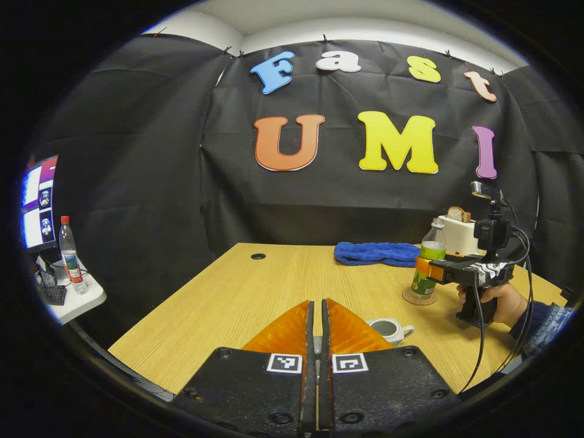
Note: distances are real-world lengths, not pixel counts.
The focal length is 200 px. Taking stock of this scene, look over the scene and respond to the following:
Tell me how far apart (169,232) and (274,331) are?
76.4cm

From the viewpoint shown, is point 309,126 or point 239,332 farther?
point 309,126

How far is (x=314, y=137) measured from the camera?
2.397ft

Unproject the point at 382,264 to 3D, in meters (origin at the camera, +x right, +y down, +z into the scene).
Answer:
(0.285, 0.167, 0.554)

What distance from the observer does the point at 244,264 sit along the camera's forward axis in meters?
0.592

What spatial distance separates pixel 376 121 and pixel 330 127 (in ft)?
0.649

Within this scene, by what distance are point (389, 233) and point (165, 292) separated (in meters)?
0.971

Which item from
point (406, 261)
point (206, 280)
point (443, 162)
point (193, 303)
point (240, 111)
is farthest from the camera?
point (240, 111)

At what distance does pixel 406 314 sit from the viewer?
0.980 ft

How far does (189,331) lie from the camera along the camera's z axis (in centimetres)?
26.5

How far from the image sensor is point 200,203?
0.812m

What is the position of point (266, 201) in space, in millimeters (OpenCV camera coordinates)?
(-106, -80, 786)

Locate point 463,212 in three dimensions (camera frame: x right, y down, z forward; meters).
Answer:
(0.596, -0.034, 0.484)

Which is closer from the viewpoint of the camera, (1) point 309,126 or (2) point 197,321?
(2) point 197,321

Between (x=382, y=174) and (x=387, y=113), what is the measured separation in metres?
0.313

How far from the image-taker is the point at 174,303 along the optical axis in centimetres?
34.7

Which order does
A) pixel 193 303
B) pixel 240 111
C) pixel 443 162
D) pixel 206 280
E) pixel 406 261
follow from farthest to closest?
pixel 240 111
pixel 443 162
pixel 406 261
pixel 206 280
pixel 193 303

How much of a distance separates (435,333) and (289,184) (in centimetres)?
72.1

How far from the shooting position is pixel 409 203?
2.163 ft

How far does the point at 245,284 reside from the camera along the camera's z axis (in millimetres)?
467

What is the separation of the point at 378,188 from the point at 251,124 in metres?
0.631

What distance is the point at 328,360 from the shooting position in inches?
2.62

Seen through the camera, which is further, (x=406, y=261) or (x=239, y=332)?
(x=406, y=261)
